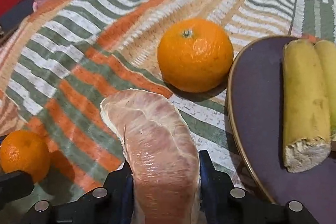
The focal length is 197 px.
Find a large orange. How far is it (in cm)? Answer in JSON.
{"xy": [195, 54], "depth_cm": 13.2}
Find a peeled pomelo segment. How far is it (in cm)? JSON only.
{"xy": [154, 139], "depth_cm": 10.2}
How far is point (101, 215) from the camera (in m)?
0.07
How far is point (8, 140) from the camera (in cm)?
9.2
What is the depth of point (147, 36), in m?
0.20
